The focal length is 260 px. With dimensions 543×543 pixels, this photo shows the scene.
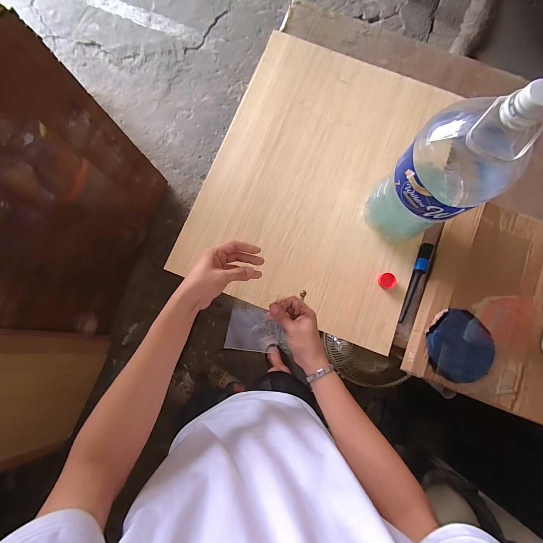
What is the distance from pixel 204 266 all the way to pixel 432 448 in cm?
142.3

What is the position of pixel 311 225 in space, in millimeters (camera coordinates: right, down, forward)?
(107, -122, 695)

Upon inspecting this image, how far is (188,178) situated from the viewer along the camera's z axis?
1.505 metres

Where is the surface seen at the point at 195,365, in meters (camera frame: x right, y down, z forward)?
(-0.382, 0.474, 1.315)

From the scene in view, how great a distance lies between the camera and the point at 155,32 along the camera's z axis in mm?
1644

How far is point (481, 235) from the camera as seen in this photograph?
0.666m

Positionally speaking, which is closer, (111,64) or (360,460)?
(360,460)

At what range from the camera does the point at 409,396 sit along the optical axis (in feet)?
4.134

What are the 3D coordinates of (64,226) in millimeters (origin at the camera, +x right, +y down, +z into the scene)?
(-818, -177, 1028)

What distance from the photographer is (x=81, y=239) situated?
110.3 centimetres

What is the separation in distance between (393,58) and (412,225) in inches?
23.27

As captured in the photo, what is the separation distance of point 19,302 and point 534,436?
222.3 cm

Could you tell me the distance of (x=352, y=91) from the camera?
0.764m

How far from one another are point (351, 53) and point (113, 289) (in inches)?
53.89

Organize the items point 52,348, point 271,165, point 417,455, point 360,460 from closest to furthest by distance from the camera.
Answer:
1. point 360,460
2. point 271,165
3. point 52,348
4. point 417,455

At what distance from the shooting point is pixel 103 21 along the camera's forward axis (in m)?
1.636

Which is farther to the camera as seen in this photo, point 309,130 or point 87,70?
point 87,70

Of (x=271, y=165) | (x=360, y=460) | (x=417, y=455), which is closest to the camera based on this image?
(x=360, y=460)

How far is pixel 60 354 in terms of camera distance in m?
1.129

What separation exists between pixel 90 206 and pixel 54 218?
0.150m

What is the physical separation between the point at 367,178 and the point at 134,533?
79.5cm

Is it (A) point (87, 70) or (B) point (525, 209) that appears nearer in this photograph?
(B) point (525, 209)

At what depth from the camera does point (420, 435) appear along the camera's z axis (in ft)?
4.040
